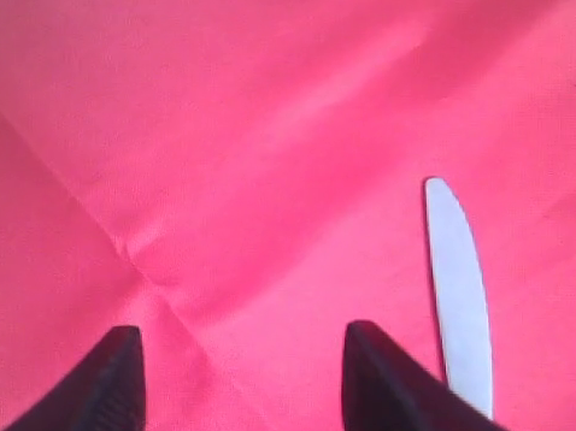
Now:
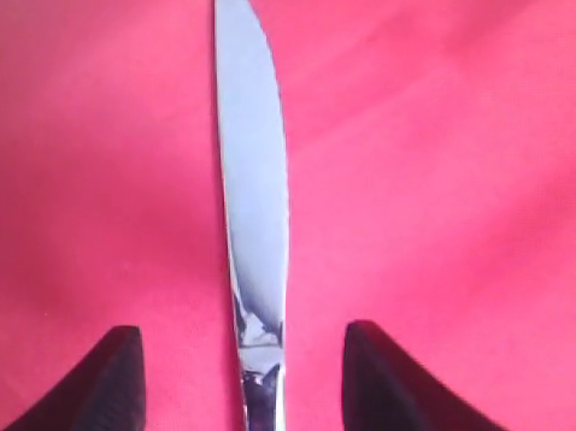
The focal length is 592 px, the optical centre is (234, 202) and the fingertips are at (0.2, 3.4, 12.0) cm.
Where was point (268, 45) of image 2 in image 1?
[467, 220]
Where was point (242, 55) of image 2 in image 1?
[449, 228]
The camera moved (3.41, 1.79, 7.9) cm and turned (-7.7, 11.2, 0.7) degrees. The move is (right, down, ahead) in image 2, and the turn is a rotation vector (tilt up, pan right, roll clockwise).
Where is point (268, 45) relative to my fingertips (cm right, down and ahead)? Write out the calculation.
Same point in image 1: (467, 220)
Lens distortion: small
Corrected for the turn = (467, 220) rotated by (7.7, -11.2, -0.7) degrees = (342, 139)
Parallax in y = 139 - 45 = 94 px
Pixels from centre = 139 - 202 = -63 px
Depth = (focal length × move down - pixels from centre × move ahead) / parallax = (592 × 1.79 - (-63) × 7.9) / 94 = (1059.68 - (-497.7)) / 94 = 1557.38 / 94 = 16.6 cm
Right of the camera = (x - centre x) × depth / focal length = (268 - 234) × 16.6 / 592 = 1.0 cm
Down from the camera = (y - centre y) × depth / focal length = (45 - 202) × 16.6 / 592 = -4.4 cm
Offset = (right, down, depth) - fingertips = (1.0, -4.4, 16.6) - (0.2, 3.4, 12.0) = (0.8, -7.8, 4.6) cm
Between the fingers? no
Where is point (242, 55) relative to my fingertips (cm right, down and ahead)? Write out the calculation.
Same point in image 1: (449, 228)
Lens distortion: small
Corrected for the turn = (449, 228) rotated by (7.7, -11.2, -0.7) degrees = (325, 147)
Parallax in y = 147 - 55 = 92 px
Pixels from centre = 147 - 202 = -55 px
Depth = (focal length × move down - pixels from centre × move ahead) / parallax = (592 × 1.79 - (-55) × 7.9) / 92 = (1059.68 - (-434.5)) / 92 = 1494.18 / 92 = 16.2 cm
Right of the camera = (x - centre x) × depth / focal length = (242 - 234) × 16.2 / 592 = 0.2 cm
Down from the camera = (y - centre y) × depth / focal length = (55 - 202) × 16.2 / 592 = -4.0 cm
Offset = (right, down, depth) - fingertips = (0.2, -4.0, 16.2) - (0.2, 3.4, 12.0) = (0.0, -7.4, 4.2) cm
Between the fingers? no
